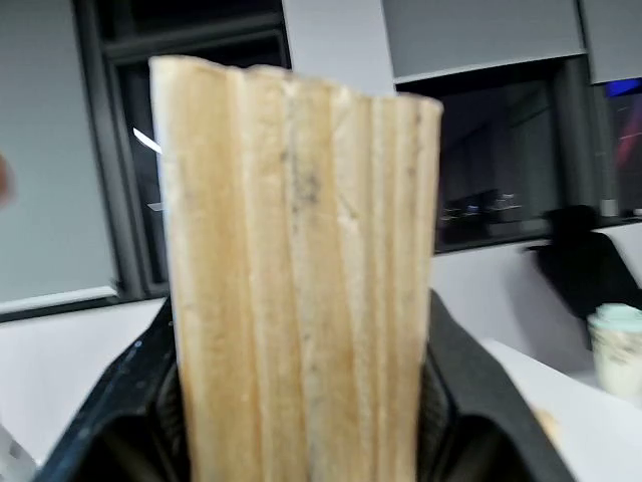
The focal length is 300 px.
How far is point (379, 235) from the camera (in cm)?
6.1
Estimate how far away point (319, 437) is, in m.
0.062
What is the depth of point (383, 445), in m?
0.064
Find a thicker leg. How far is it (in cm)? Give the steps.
Position in the image: (300, 251)
Endpoints: (170, 269), (428, 269)
Size in pixels = 428 - 170 = 258 px
Actual size ≈ 5.1 cm
Distance = focal length * actual size / size in pixels = 300 * 5.1 / 258 = 5.9 cm
